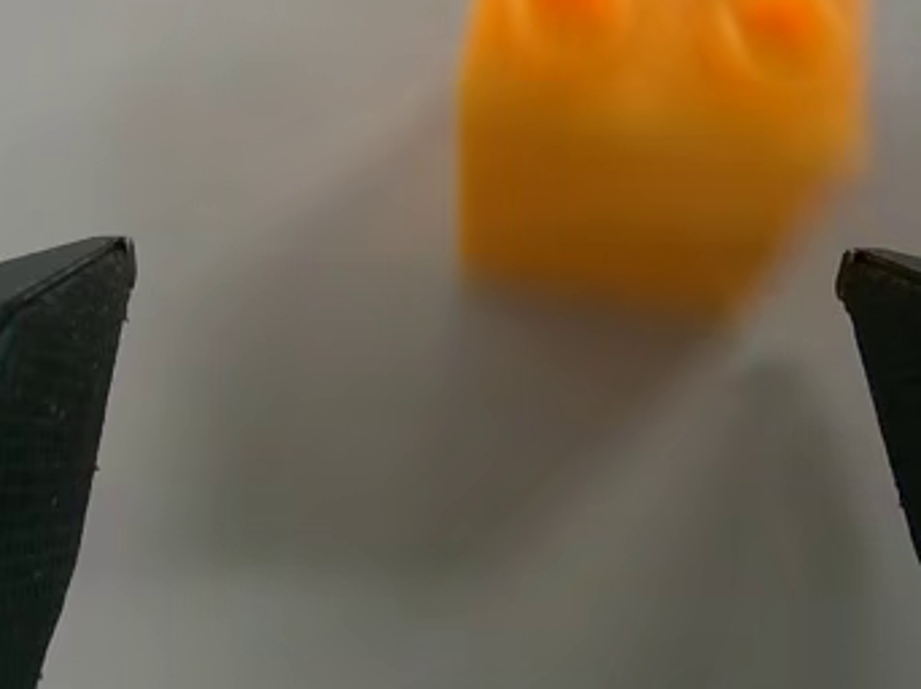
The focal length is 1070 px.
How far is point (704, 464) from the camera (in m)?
0.101
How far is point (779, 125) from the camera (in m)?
0.085
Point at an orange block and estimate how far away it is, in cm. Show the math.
Position in the image: (663, 55)
Edges: (469, 34), (863, 78)
Span in pixels = sqrt((863 - 469)^2 + (78 - 34)^2) = 396 px
Actual span: about 3.3 cm
Depth = focal length * actual span / span in pixels = 1070 * 3.3 / 396 = 8.9 cm
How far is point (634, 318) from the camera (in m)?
0.111
